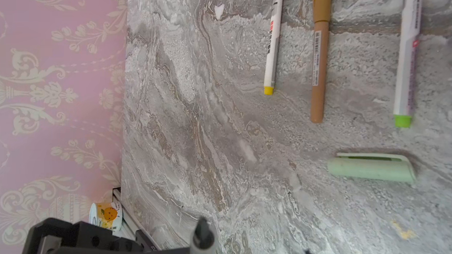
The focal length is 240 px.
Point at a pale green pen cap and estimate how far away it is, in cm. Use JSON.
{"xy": [368, 166], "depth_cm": 17.9}
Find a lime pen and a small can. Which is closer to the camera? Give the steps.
Lime pen: at (406, 67), depth ≈ 16.0 cm
Small can: at (106, 212), depth ≈ 62.4 cm
Compare the depths: 16.0 < 62.4
Closer: lime pen
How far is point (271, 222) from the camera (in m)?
0.261
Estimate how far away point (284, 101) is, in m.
0.247
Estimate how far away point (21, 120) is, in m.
0.561
